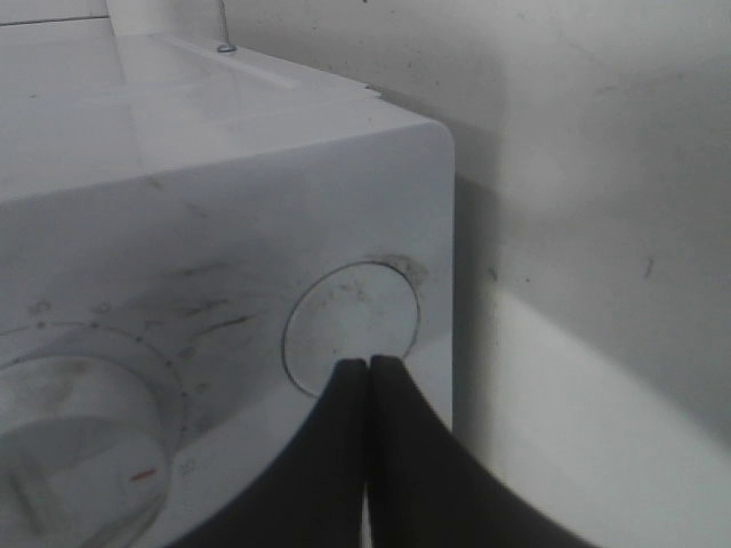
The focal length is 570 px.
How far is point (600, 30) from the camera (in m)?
0.109
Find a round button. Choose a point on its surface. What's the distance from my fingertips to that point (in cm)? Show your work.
Where the fingertips would meet: pixel (366, 400), depth ≈ 12.0 cm
Round button: pixel (359, 313), depth ≈ 13.2 cm
Ahead = object depth - fingertip depth = 13.2 - 12.0 = 1.2 cm
Right of the fingertips ≈ -0.2 cm
Down from the fingertips ≈ -1.7 cm
Distance = sqrt(ahead^2 + right^2 + down^2) = sqrt(1.2^2 + (-0.2)^2 + (-1.7)^2) = 2.1 cm
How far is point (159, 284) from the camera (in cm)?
10.8
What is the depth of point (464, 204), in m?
0.162
